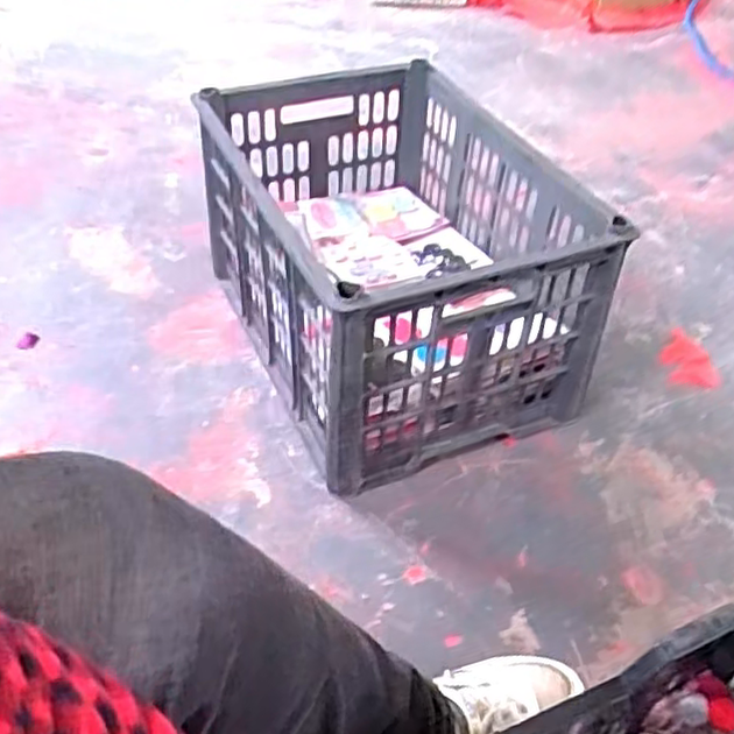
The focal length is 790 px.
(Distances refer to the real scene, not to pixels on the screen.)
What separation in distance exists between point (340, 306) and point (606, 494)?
41.0 centimetres

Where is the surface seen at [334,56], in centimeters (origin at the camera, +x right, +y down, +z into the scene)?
(-7.5, -72.9, 184.7)

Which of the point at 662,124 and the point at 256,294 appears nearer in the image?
the point at 256,294

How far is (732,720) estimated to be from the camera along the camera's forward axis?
0.507 m

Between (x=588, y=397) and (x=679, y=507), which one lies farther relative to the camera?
(x=588, y=397)

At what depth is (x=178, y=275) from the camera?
1.195m

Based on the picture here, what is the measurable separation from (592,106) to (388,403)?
1066 millimetres

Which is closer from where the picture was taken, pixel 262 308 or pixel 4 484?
pixel 4 484

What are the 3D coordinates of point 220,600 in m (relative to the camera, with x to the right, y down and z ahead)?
(-0.066, 0.105, 0.354)

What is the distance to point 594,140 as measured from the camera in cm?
150.5

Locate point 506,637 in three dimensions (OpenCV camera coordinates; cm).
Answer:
(13.3, 26.0, 75.4)

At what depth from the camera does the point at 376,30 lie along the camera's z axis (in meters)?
1.876

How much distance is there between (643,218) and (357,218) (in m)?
0.531

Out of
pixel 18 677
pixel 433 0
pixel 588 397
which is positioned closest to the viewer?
pixel 18 677

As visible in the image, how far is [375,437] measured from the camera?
0.863 meters

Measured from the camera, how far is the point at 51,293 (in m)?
1.128

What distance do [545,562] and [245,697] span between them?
50.3 centimetres

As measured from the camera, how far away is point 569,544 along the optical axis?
83.6 cm

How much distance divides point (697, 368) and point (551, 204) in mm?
331

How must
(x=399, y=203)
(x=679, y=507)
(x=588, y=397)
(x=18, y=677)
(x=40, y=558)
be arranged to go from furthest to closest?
1. (x=399, y=203)
2. (x=588, y=397)
3. (x=679, y=507)
4. (x=40, y=558)
5. (x=18, y=677)

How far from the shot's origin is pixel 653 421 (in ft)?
3.207

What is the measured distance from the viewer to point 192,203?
1.277 metres

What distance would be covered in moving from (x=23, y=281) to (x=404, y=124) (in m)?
0.592
